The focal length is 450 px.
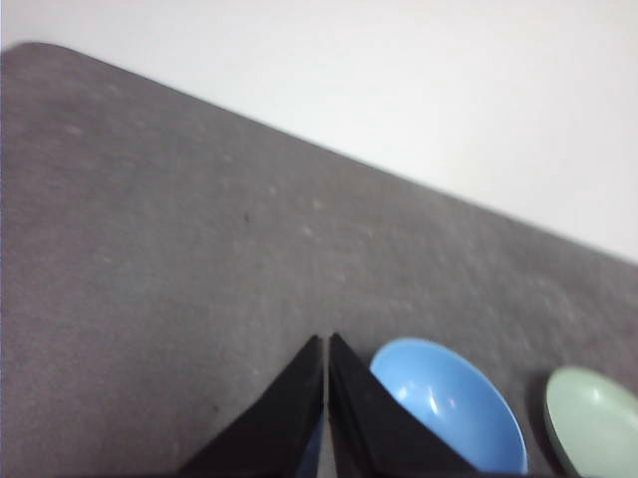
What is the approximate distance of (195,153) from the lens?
0.57m

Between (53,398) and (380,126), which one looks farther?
(380,126)

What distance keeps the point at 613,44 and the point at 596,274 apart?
40.6cm

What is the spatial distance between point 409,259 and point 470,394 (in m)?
0.23

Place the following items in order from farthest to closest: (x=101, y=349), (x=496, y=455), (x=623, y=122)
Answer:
(x=623, y=122) → (x=496, y=455) → (x=101, y=349)

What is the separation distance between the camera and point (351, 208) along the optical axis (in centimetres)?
64.1

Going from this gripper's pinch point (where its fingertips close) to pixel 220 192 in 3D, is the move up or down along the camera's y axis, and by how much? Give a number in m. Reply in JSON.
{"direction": "up", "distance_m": 0.085}

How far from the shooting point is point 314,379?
3.80 inches

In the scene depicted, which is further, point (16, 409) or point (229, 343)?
point (229, 343)

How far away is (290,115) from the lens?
2.404 ft

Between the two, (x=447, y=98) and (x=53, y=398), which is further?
(x=447, y=98)

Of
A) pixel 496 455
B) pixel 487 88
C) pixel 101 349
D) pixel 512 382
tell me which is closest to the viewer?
pixel 101 349

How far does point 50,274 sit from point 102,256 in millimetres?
43

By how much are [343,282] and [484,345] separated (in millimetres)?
184

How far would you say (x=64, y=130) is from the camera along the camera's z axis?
496 mm

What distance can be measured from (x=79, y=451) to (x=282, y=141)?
1.748ft

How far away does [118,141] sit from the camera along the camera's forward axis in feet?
1.72

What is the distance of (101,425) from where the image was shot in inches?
11.21

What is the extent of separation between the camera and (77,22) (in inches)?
24.50

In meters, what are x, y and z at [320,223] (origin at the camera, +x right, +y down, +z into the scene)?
(-0.008, -0.020, 0.574)

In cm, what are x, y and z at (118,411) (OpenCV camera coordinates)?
(-13.5, 11.2, 29.6)

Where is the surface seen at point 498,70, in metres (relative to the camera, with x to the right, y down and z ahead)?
(0.270, -0.266, 0.713)

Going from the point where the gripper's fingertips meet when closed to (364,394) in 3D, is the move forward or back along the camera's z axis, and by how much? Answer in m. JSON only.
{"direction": "back", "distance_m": 0.035}

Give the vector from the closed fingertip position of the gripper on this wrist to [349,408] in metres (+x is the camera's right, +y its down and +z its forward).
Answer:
(0.003, 0.002, -0.038)

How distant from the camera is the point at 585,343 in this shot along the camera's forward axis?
2.092ft

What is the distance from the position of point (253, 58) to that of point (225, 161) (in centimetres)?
18.6

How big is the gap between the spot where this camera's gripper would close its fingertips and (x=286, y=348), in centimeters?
28.3
